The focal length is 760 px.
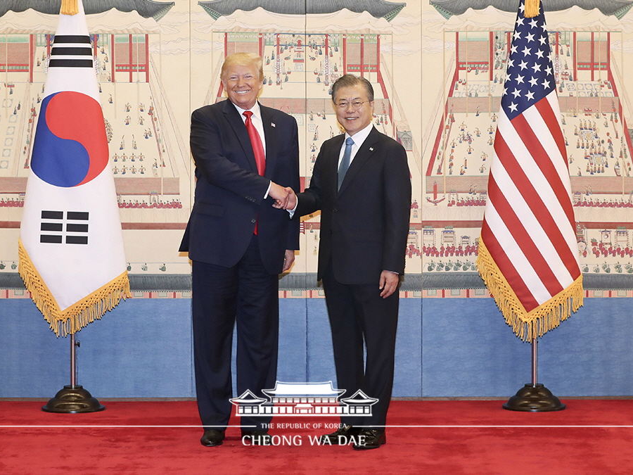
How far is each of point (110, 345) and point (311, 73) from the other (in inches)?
81.0

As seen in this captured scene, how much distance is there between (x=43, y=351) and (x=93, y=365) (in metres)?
0.32

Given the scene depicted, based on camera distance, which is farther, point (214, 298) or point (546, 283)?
point (546, 283)

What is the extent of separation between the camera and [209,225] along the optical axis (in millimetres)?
3522

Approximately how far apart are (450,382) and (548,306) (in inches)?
31.0

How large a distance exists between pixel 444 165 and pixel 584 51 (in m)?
1.10

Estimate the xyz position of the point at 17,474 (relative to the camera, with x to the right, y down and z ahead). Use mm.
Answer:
(-1206, 955, 3063)

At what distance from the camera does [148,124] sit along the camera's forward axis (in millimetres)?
4630

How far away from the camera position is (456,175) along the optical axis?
4677 millimetres

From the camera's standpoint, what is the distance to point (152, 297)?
465cm

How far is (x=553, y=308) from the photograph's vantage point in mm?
4337

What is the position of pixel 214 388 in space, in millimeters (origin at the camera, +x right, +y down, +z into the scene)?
(-475, 707, 3570)

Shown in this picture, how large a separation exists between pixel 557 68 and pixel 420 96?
33.8 inches

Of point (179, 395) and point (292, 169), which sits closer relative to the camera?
point (292, 169)

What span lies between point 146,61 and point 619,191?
2.98 metres

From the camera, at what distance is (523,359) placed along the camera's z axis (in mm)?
4695

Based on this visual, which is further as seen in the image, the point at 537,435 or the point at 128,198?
the point at 128,198

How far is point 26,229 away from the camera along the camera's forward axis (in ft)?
14.0

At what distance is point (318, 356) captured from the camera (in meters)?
4.66

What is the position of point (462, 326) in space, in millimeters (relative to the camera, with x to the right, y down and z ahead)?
(891, 541, 4686)

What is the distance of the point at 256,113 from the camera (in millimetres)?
3682
